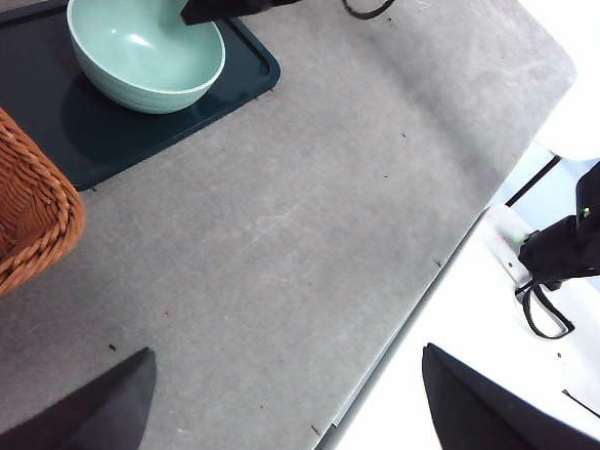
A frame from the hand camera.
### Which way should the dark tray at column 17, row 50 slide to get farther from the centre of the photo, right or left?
Left

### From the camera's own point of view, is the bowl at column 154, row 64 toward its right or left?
Left

